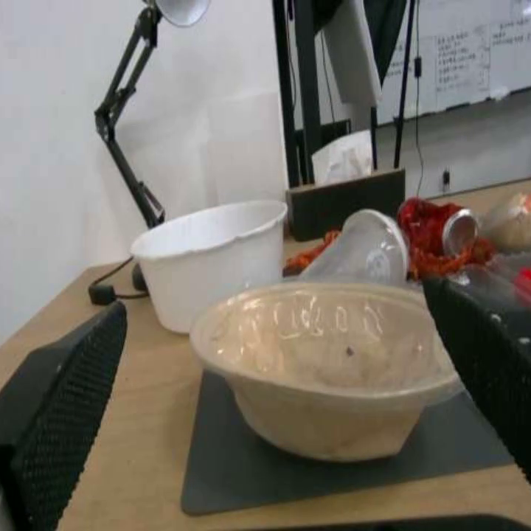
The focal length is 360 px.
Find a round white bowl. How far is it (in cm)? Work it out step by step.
Position in the image: (212, 257)
Opposite edges: (148, 289), (283, 233)
Size in pixels = √((283 − 148)² + (289 − 233)²) = 146 px
Real size ≈ 18.3 cm
Depth = focal length × real size / size in pixels = 360 × 18.3 / 146 = 45.1 cm
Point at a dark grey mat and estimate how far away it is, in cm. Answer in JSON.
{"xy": [221, 473], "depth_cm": 26.3}
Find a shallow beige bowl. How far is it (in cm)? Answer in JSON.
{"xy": [323, 368], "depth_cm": 30.9}
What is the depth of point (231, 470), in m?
0.263
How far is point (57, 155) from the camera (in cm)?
79.6
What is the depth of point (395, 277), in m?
0.399
